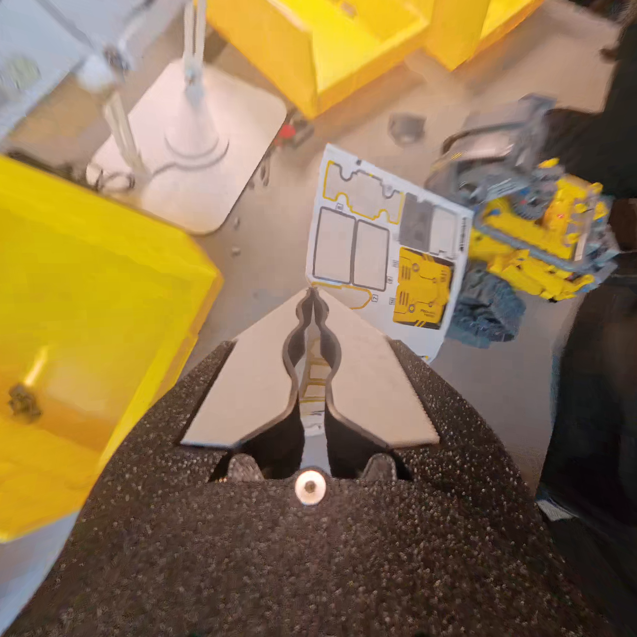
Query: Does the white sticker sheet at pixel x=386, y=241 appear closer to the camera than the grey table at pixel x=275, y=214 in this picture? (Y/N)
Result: Y
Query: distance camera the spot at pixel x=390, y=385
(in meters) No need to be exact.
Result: 0.08 m
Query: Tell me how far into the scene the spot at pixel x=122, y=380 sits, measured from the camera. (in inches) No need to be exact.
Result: 10 in
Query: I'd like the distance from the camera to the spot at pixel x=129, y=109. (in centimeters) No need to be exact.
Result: 33 cm
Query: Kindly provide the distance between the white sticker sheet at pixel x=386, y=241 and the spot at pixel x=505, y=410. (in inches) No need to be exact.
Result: 10 in
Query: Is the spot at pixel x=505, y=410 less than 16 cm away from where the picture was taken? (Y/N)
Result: N
